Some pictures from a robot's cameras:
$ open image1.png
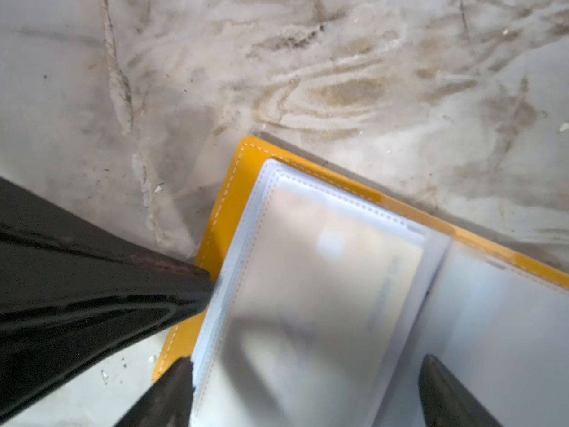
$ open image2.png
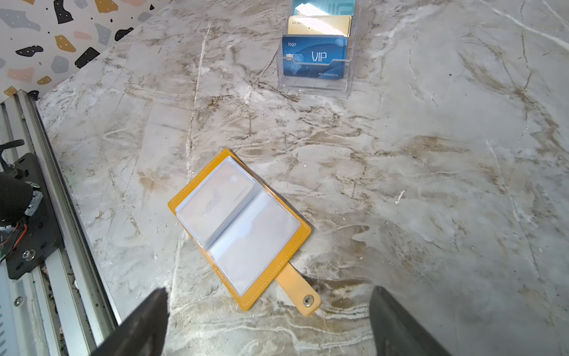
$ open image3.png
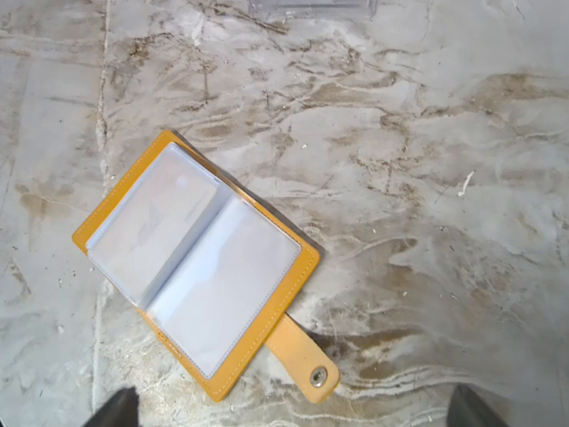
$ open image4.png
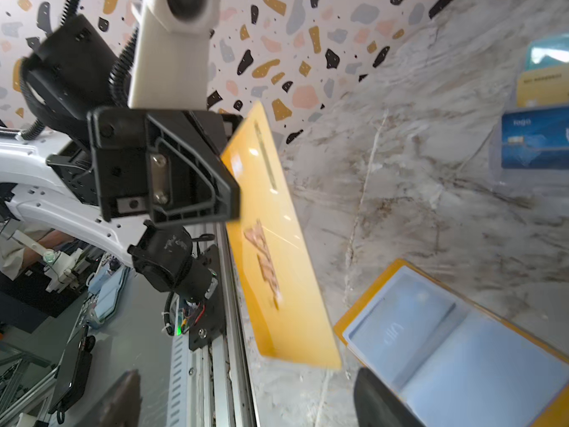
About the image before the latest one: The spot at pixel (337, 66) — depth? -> Roughly 29.0 cm from the viewpoint.
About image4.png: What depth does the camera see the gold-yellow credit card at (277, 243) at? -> The depth is 10.2 cm.
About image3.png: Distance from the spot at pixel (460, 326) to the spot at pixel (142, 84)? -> roughly 29.5 cm
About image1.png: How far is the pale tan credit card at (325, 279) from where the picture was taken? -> About 10.4 cm from the camera.
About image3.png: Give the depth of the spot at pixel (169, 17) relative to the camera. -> Around 34.6 cm.
